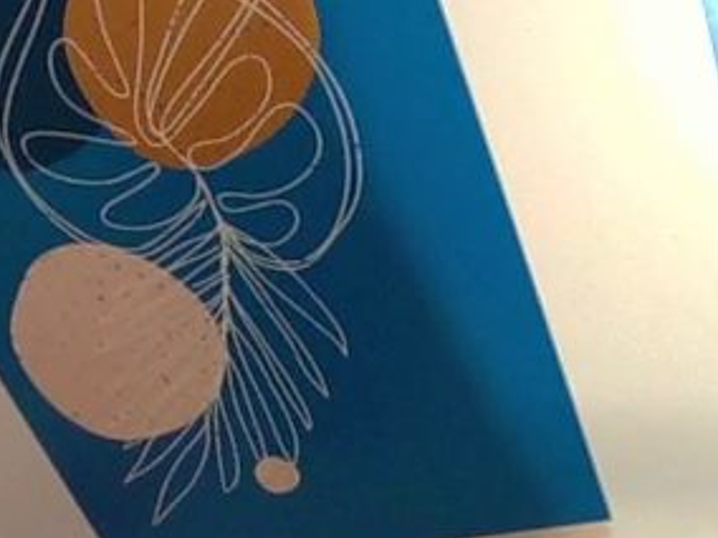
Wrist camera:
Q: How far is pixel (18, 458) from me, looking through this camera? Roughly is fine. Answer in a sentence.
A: Along the camera's viewing axis, pixel (18, 458) is 795 mm out.
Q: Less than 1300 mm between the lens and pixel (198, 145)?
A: yes
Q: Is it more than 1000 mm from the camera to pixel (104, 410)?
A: no
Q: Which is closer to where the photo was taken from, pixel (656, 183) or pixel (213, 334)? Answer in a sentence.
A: Checking pixel (656, 183) against pixel (213, 334), the one with less depth is pixel (656, 183).
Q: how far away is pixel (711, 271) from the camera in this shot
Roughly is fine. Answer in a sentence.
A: Seen from the camera, pixel (711, 271) lies at a depth of 613 mm.
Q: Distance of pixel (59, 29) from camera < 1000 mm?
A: yes
